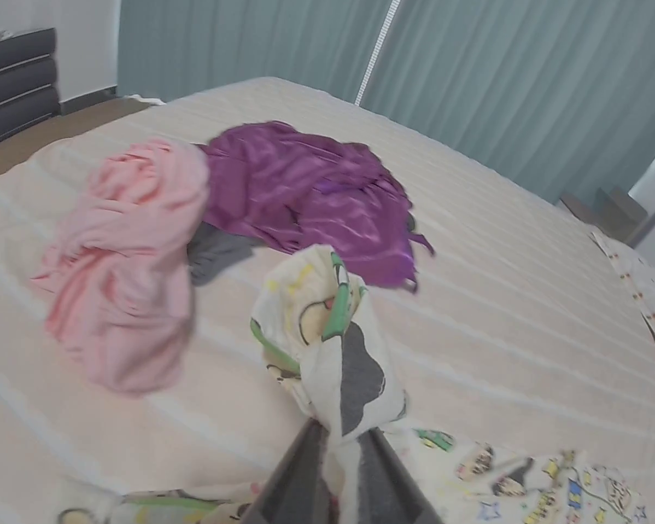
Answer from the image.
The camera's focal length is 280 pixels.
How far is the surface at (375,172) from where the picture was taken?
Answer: 400 millimetres.
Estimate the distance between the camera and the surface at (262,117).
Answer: 684 millimetres.
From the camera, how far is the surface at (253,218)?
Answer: 321 millimetres.
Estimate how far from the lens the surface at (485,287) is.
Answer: 429 millimetres.
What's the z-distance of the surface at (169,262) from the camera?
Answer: 232 millimetres.
